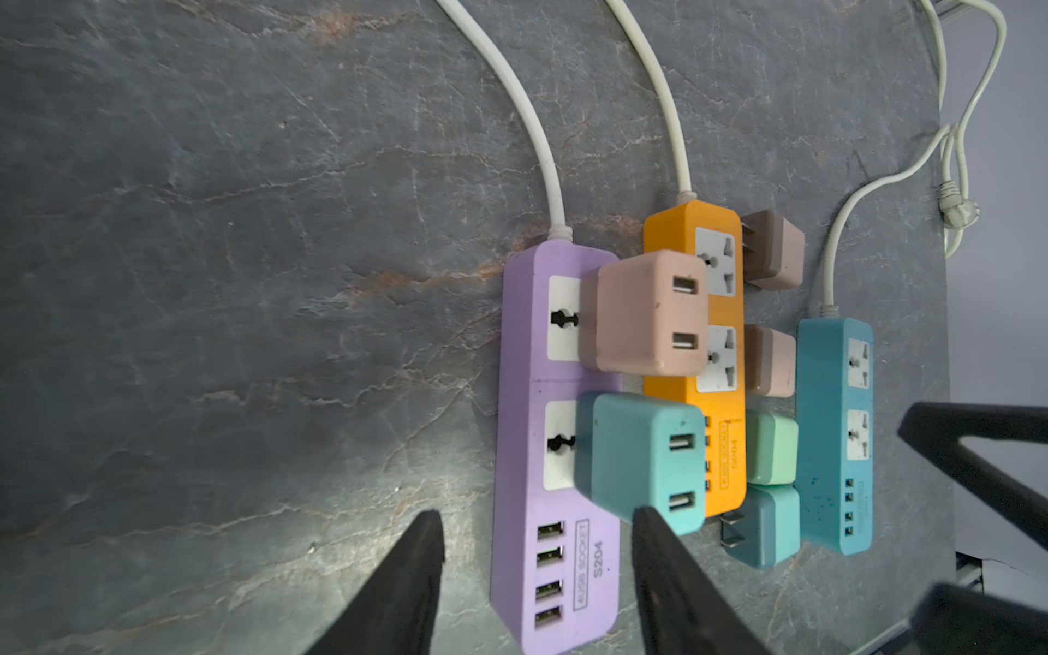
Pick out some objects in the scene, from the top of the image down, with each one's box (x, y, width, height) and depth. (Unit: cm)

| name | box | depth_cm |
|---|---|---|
| orange power strip | [644, 200, 102, 317] | 20.5 |
| purple power strip | [491, 241, 131, 414] | 15.1 |
| blue power strip | [794, 318, 79, 237] | 26.2 |
| teal USB charger | [575, 393, 131, 142] | 12.7 |
| light green charger | [746, 410, 53, 75] | 22.8 |
| teal USB charger | [721, 484, 80, 85] | 22.2 |

